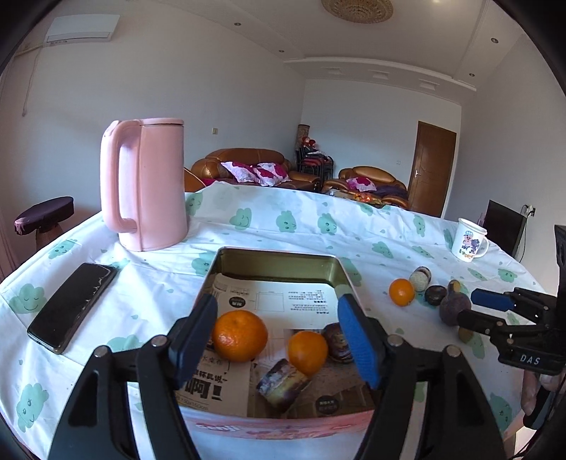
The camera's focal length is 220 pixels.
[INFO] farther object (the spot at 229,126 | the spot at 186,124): spot at 229,126
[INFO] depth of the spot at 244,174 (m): 2.422
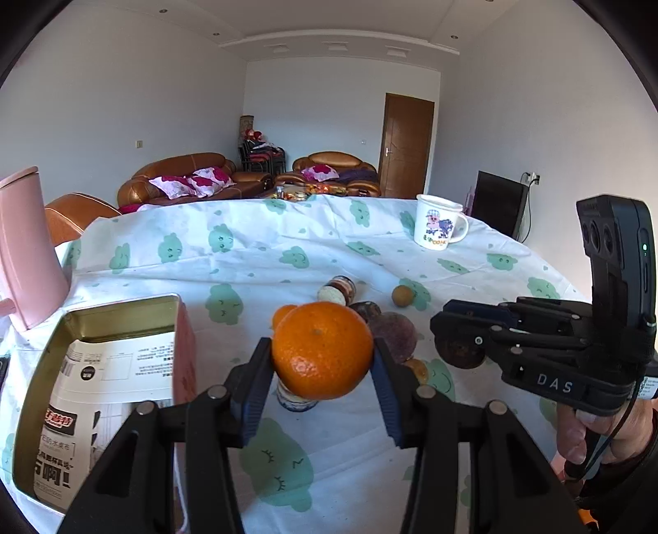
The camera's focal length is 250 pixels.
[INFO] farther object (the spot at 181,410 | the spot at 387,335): spot at 387,335
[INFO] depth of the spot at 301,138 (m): 3.933
